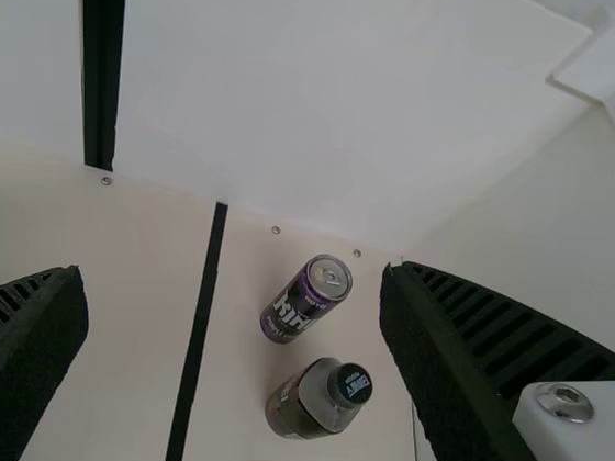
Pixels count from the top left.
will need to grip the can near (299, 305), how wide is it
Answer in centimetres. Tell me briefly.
The width of the can near (299, 305) is 5.1 cm.
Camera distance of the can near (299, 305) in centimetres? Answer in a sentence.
From where the picture was taken, the can near (299, 305) is about 48.5 cm away.
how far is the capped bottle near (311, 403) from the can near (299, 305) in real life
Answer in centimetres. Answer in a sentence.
The real-world distance between the can near (299, 305) and the capped bottle near (311, 403) is approximately 10.8 cm.
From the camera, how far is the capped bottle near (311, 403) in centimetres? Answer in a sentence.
The capped bottle near (311, 403) lies at roughly 42.2 cm from the camera.
